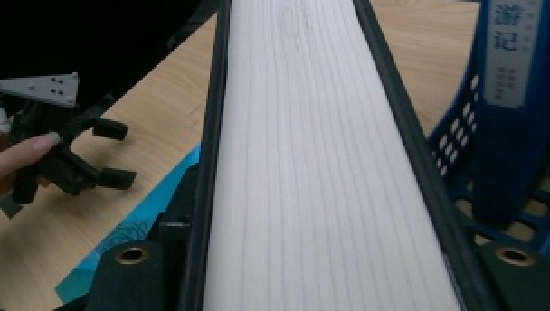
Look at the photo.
> What's the range from the camera to the spot at pixel (42, 275)?
413 mm
> From the spot at pixel (433, 141), how far is the spot at pixel (456, 299)?
220 mm
> What depth does the camera see the spot at pixel (40, 105) at?
380 mm
